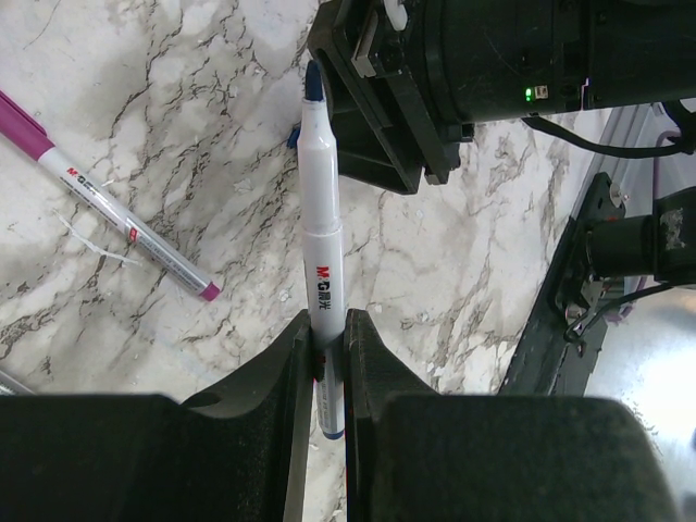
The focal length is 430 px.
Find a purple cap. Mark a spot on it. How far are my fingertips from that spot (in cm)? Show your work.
Where the fingertips would meet: pixel (331, 319), depth: about 14.9 cm
Purple cap: pixel (23, 131), depth: about 18.0 cm
Forward = object depth - fingertip depth = 18.0 - 14.9 = 3.1 cm
Right of the fingertips: about -13.3 cm
Down from the fingertips: about -7.6 cm
Total distance = sqrt(forward^2 + right^2 + down^2) = sqrt(3.1^2 + (-13.3)^2 + (-7.6)^2) = 15.6 cm
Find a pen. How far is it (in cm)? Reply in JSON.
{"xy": [318, 157], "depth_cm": 9.2}
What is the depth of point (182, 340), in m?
0.22
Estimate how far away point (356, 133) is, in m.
0.22
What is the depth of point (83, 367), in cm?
19.6
